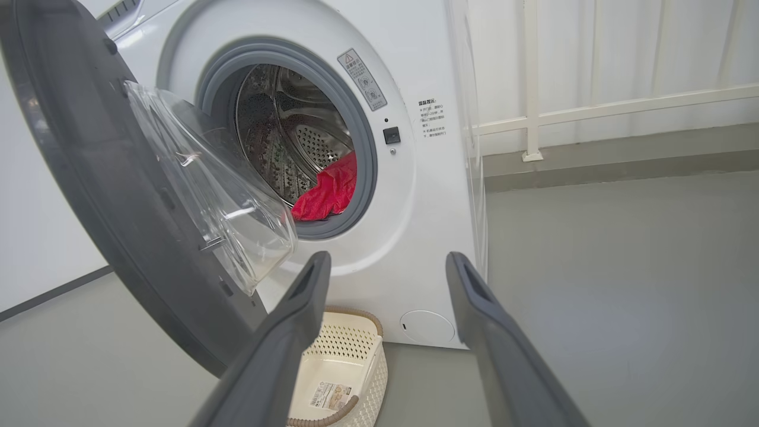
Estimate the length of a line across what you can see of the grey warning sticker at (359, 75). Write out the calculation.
Real size ~ 7.9 cm
Opposite edges: (345, 53), (381, 107)
Size in the image = sqrt((381 - 345)**2 + (107 - 53)**2) = 65 px
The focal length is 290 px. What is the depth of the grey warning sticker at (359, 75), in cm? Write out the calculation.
Depth = focal length * real size / size in the image = 290 * 7.9 / 65 = 35.2 cm
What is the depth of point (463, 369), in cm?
53.0
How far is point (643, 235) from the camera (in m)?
0.702
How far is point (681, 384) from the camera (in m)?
0.408
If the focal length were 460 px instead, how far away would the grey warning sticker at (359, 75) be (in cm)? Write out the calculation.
Depth = focal length * real size / size in the image = 460 * 7.9 / 65 = 55.9 cm
